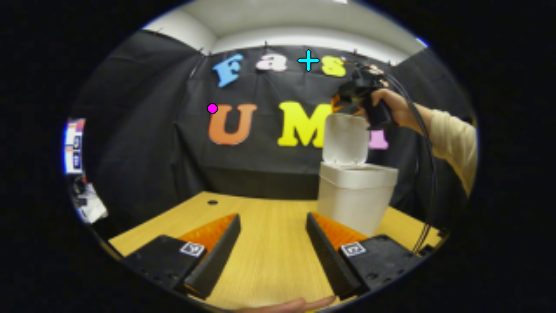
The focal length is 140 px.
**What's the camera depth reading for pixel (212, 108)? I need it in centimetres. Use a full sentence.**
The estimated depth of pixel (212, 108) from the camera is 72.2 cm.

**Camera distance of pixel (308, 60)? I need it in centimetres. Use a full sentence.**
The depth of pixel (308, 60) is 72.5 cm.

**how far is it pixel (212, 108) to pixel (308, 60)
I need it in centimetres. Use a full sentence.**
The direct distance between pixel (212, 108) and pixel (308, 60) works out to 74.8 cm.

